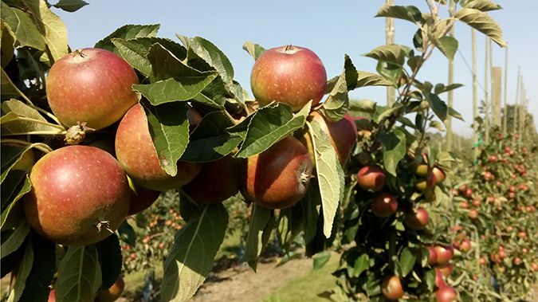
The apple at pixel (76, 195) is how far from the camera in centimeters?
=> 44.2 centimetres
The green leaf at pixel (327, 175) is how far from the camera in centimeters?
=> 49.4 centimetres
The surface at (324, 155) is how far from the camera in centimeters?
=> 50.2 centimetres
